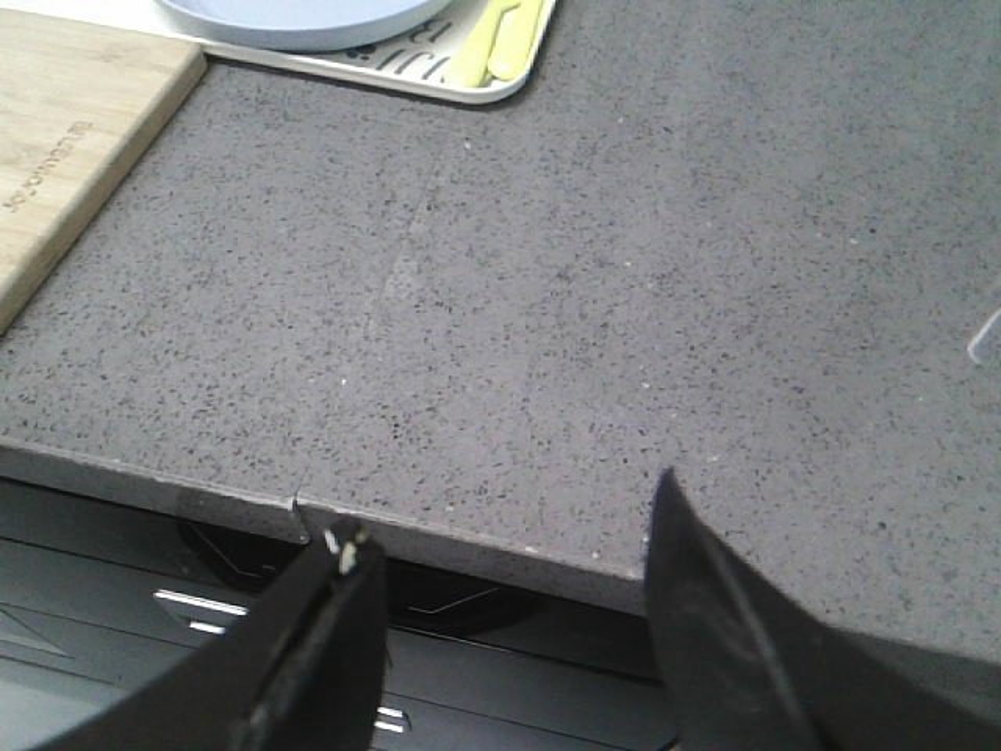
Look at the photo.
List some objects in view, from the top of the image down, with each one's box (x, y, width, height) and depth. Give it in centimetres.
yellow plastic utensil: [443, 0, 76, 88]; 46.1 cm
yellow plastic utensil: [486, 0, 57, 81]; 47.9 cm
white dish rack: [0, 0, 557, 105]; 46.8 cm
wooden cutting board: [0, 9, 205, 326]; 42.5 cm

